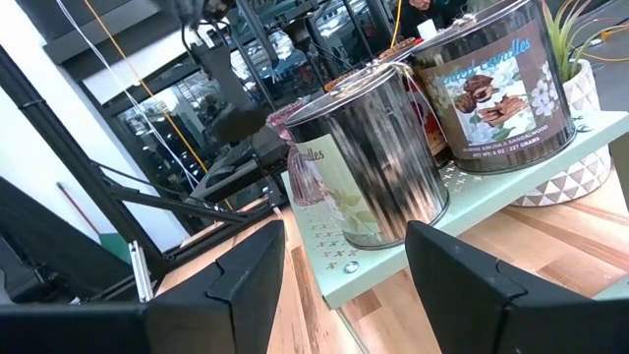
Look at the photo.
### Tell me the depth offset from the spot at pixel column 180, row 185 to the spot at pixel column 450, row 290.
-376.4 centimetres.

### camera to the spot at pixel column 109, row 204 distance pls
70.5 centimetres.

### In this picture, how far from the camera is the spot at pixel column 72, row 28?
331.0 centimetres.

